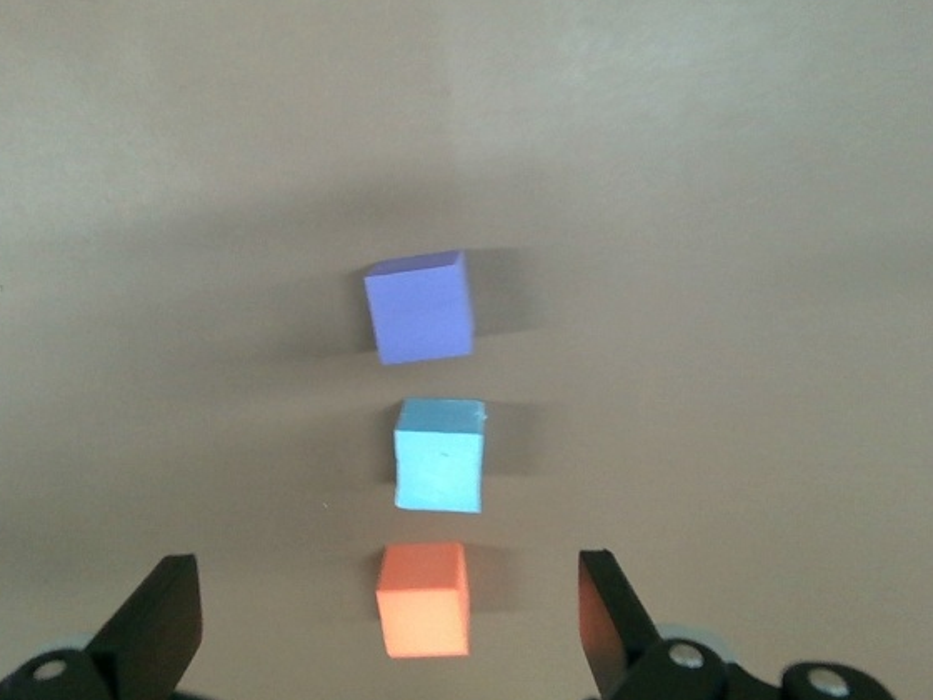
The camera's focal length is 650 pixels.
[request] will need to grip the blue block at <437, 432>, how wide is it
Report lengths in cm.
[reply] Close to 5.8 cm.
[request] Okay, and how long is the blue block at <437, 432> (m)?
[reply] It comes to about 0.082 m.
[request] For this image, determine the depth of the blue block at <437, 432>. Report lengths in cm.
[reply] 44.5 cm from the camera.
